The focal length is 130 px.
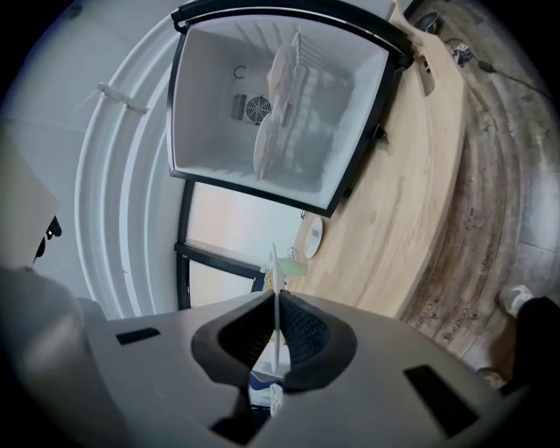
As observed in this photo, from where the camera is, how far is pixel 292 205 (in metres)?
0.318

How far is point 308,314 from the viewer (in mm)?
71

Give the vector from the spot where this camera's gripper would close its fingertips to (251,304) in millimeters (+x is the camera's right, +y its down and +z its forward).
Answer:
(-12, 0, -26)

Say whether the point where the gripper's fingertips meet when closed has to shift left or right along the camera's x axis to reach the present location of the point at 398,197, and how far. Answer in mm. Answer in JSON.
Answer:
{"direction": "right", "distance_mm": 180}

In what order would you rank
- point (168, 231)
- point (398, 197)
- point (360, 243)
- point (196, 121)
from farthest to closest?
point (168, 231) > point (196, 121) > point (360, 243) > point (398, 197)

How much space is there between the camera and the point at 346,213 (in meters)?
0.299

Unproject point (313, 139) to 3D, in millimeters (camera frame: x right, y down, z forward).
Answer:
(112, -288, 385)

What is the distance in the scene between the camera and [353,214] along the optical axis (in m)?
0.269

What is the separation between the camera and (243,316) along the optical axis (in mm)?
66

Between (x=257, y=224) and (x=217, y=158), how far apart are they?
30.87 inches

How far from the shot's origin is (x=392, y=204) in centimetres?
16.3

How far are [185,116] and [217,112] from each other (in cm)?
14.8

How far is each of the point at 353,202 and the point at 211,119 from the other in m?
0.487

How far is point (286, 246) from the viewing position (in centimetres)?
116.4

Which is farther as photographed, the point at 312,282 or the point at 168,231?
the point at 168,231

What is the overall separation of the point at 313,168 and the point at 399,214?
355mm

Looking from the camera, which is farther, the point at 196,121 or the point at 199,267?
the point at 199,267

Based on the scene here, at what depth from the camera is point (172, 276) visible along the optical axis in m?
1.119

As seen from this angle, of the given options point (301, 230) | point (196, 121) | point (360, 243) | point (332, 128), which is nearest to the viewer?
point (360, 243)

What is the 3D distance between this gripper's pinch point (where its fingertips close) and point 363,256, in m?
0.180

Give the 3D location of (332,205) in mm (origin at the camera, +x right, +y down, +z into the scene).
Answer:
(127, -51, 301)

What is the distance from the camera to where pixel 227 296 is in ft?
4.107

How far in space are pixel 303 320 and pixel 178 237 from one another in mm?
1455

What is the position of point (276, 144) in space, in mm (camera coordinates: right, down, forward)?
(-10, -282, 412)

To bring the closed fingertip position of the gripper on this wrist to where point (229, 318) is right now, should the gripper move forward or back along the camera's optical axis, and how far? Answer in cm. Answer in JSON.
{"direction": "back", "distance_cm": 4.5}

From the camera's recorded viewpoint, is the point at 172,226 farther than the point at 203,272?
No

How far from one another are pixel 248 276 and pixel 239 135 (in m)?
1.081
